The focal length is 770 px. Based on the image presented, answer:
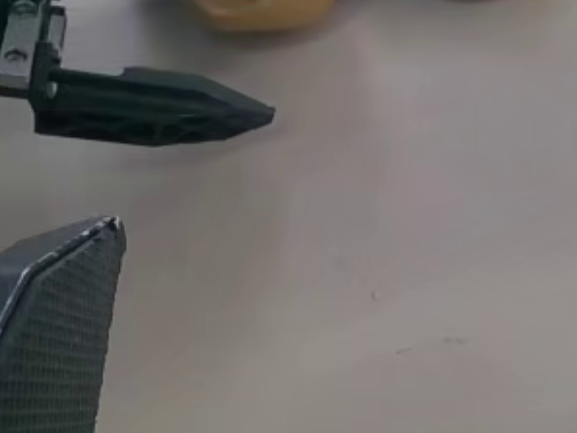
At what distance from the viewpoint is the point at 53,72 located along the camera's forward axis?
23.4 centimetres

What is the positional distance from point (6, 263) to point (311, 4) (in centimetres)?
24.4

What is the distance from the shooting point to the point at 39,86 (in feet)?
0.753

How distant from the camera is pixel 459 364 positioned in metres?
0.199

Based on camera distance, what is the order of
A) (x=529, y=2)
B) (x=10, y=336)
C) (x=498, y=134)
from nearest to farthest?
(x=10, y=336) → (x=498, y=134) → (x=529, y=2)

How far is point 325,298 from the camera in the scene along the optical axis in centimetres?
22.0

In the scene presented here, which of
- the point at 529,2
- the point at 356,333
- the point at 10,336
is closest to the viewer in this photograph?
the point at 10,336

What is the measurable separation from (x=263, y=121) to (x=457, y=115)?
6.9cm

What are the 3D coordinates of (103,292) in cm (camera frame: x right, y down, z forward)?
(-2.3, 0.9, 9.6)

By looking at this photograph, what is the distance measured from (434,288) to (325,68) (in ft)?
0.373

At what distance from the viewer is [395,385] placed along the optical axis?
7.76 inches

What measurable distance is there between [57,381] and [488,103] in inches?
8.70

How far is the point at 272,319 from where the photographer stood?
0.217 metres

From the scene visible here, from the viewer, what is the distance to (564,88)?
272 millimetres

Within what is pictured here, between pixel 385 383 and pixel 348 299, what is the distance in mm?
29

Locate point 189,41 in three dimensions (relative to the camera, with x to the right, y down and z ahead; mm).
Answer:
(-41, -74, 317)

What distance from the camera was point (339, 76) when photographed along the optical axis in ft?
0.954

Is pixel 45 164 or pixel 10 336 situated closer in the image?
pixel 10 336

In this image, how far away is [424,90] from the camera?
0.918 feet

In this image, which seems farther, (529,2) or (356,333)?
(529,2)

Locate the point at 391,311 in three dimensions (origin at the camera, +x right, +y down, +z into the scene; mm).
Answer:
(29, 26, 214)
